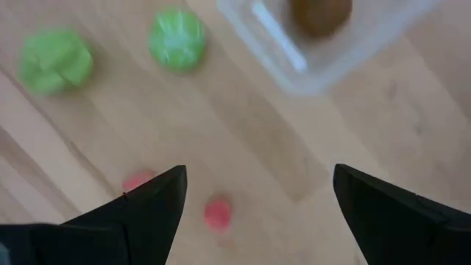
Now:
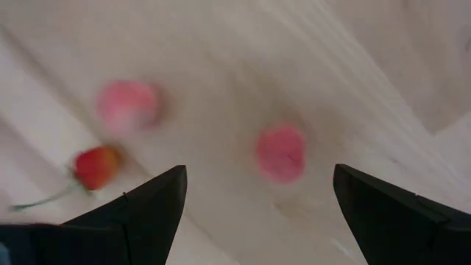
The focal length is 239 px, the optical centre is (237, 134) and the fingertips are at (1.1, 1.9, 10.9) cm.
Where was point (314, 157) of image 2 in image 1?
[238, 217]
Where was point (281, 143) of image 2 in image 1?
[217, 211]
